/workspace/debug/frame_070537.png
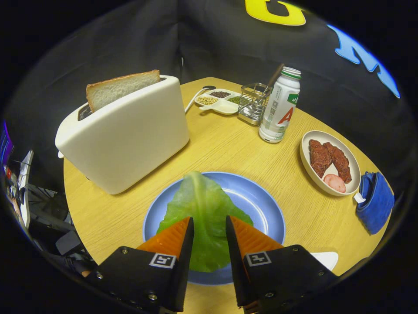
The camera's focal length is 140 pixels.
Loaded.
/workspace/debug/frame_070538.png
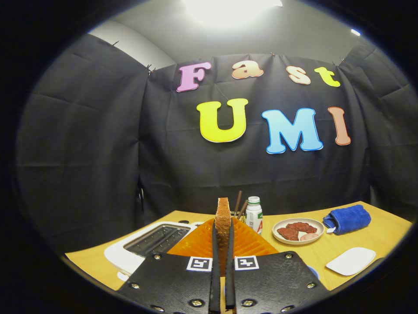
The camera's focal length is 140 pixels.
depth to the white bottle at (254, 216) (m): 0.396
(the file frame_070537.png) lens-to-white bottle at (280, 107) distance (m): 0.239
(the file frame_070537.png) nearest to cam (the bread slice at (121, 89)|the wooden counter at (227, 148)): bread slice
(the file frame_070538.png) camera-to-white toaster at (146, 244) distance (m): 0.210
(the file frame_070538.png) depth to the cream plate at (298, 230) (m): 0.404
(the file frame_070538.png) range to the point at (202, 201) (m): 0.830
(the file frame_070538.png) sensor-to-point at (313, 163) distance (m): 0.690
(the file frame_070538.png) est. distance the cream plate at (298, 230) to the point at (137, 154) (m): 1.092
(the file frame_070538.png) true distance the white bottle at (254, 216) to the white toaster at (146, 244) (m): 0.327
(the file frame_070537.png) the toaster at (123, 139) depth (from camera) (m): 0.175
